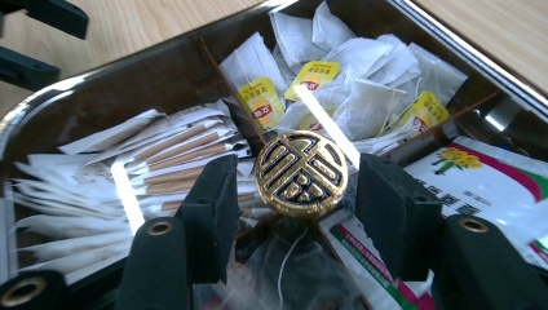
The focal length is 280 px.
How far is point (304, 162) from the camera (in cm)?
9.6
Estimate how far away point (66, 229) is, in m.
0.13
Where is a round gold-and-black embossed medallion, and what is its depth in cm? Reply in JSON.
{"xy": [301, 169], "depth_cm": 9.5}
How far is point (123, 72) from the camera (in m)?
0.17
